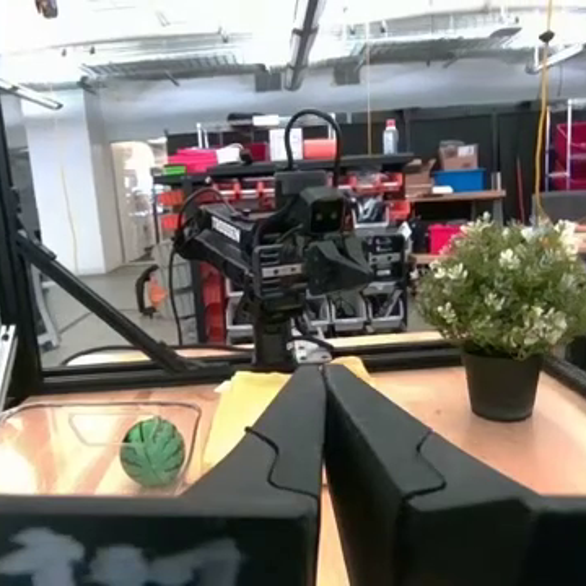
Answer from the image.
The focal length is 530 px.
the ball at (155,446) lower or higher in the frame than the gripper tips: Lower
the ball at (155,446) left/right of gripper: Left
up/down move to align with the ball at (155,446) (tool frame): 24.1 centimetres down
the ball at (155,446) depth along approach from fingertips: 30.3 centimetres
